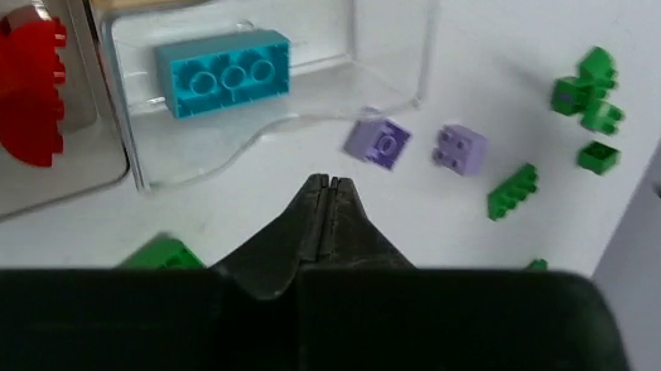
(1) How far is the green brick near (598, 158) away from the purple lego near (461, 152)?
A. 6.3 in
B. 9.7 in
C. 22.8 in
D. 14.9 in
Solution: B. 9.7 in
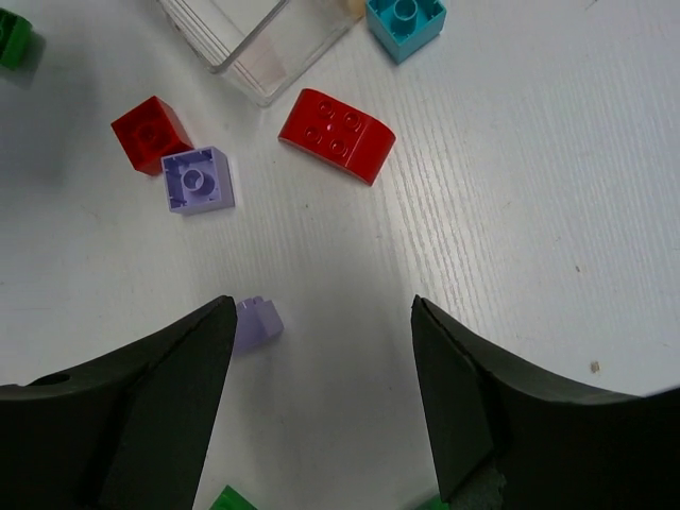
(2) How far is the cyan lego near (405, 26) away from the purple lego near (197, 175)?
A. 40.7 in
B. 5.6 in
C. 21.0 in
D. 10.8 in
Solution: B. 5.6 in
